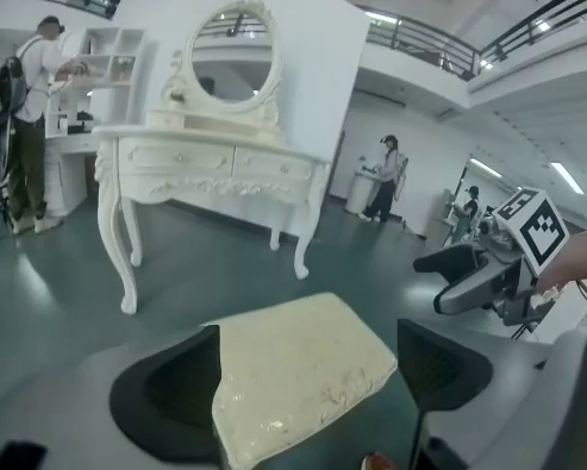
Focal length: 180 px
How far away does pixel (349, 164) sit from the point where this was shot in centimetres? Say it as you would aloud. Three hundred seventy-two centimetres
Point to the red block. Not found
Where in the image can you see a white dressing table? (219, 164)
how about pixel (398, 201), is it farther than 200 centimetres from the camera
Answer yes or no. Yes
